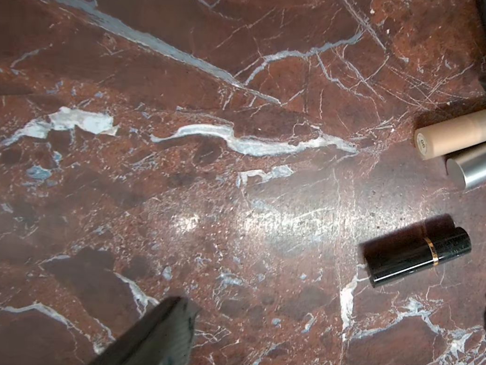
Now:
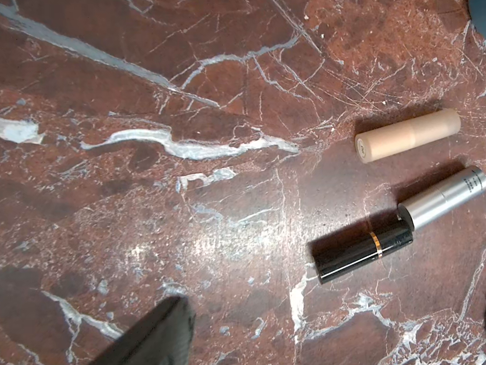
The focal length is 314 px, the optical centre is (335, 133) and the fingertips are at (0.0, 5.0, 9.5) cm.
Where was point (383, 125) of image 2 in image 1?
[445, 120]
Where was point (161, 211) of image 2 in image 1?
[221, 205]
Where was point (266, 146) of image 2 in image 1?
[324, 145]
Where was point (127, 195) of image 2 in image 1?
[191, 187]
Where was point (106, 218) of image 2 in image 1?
[171, 208]
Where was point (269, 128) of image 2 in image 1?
[328, 127]
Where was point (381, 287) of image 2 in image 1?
[432, 293]
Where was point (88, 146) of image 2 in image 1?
[156, 139]
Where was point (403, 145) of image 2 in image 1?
[467, 141]
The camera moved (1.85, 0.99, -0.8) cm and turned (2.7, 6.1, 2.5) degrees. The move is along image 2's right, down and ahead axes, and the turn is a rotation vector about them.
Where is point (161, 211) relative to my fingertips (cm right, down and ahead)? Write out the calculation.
Match in image 1: (221, 205)
Lens distortion: small
Without the rotation = (221, 205) rotated by (-2.7, -6.1, -2.5) degrees = (184, 230)
Parallax in x = 184 - 161 = 23 px
Pixels from centre = 184 - 335 = -151 px
Depth = (focal length * move right - pixels from centre * move ahead) / parallax = (314 * 1.85 - (-151) * (-0.8)) / 23 = (580.9 - 120.8) / 23 = 460.1 / 23 = 20.0 cm
Right of the camera ~ -11.1 cm
Down from the camera ~ 4.7 cm
From the fingertips = (right, down, depth) - fingertips = (-11.1, 4.7, 20.0) - (0.0, 5.0, 9.5) = (-11.1, -0.3, 10.5) cm
Between the fingers? no
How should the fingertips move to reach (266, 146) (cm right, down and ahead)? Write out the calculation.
Match in image 1: (324, 145)
Lens distortion: small
Without the rotation = (324, 145) rotated by (-2.7, -6.1, -2.5) degrees = (291, 161)
Parallax in x = 291 - 266 = 25 px
Pixels from centre = 291 - 335 = -44 px
Depth = (focal length * move right - pixels from centre * move ahead) / parallax = (314 * 1.85 - (-44) * (-0.8)) / 25 = (580.9 - 35.2) / 25 = 545.7 / 25 = 21.8 cm
Right of the camera = (x - centre x) * depth / focal length = (266 - 335) * 21.8 / 314 = -4.8 cm
Down from the camera = (y - centre y) * depth / focal length = (146 - 133) * 21.8 / 314 = 0.9 cm
From the fingertips = (right, down, depth) - fingertips = (-4.8, 0.9, 21.8) - (0.0, 5.0, 9.5) = (-4.8, -4.1, 12.3) cm
Between the fingers? no
